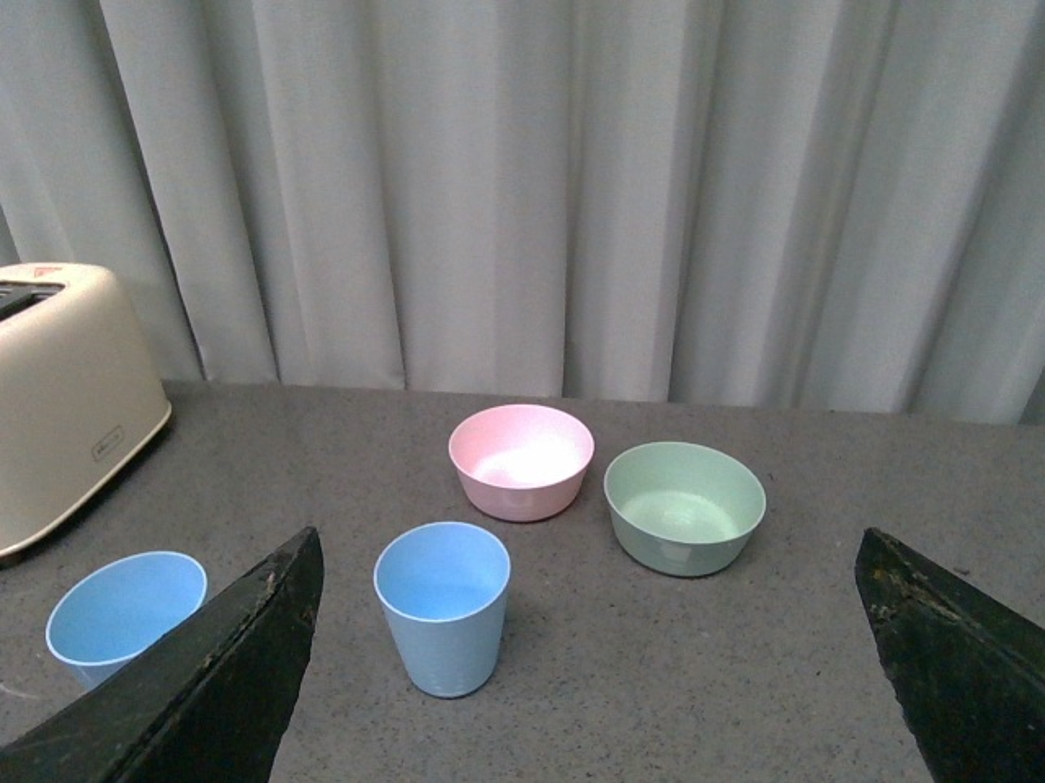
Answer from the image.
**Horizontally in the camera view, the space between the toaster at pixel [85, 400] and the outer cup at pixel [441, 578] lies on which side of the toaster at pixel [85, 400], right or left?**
right

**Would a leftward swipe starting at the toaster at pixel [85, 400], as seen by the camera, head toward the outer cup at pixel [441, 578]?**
no

